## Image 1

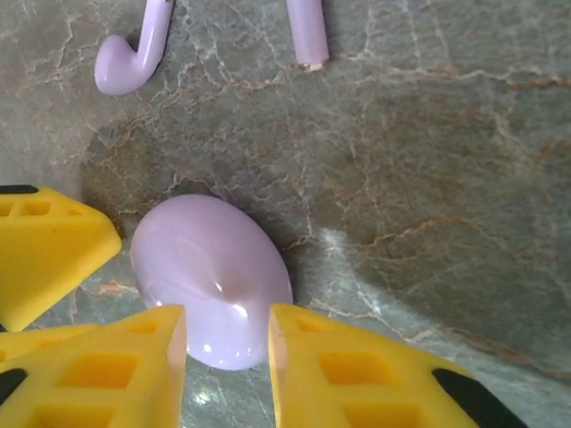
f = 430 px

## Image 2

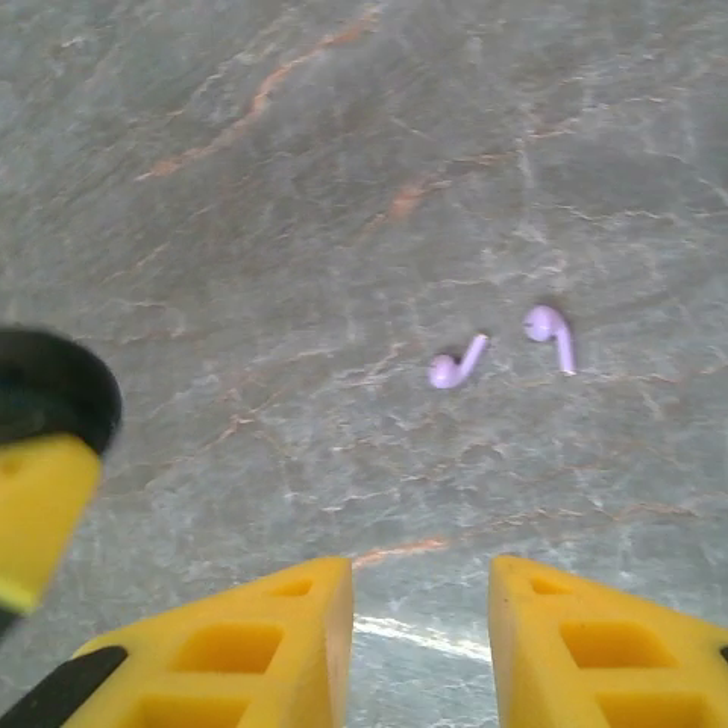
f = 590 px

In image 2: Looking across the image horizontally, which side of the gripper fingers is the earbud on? Right
